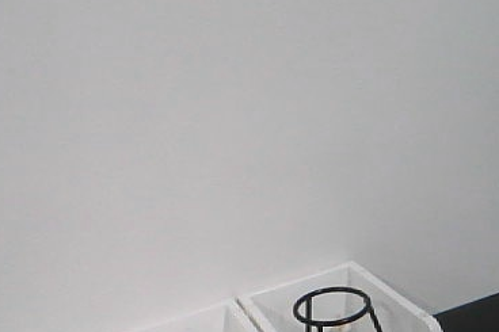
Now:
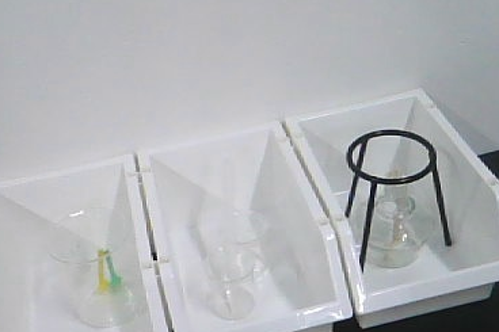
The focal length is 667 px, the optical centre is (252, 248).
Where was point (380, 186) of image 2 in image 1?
out of view
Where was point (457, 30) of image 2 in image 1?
[373, 209]
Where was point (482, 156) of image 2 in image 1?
hidden
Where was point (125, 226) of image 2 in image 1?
out of view
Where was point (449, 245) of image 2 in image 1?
out of view
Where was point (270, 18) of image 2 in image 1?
[214, 208]
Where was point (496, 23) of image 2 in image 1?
[404, 201]
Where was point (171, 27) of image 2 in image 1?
[131, 222]
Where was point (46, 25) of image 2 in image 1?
[24, 227]
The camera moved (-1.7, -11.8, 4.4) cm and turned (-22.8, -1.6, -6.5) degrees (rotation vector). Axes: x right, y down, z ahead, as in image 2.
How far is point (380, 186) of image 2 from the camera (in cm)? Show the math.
In image 1: out of view, so can't triangulate
Estimated depth: about 61.7 cm
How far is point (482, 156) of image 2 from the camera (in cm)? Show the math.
In image 1: hidden, so can't triangulate
Estimated depth: about 81.2 cm
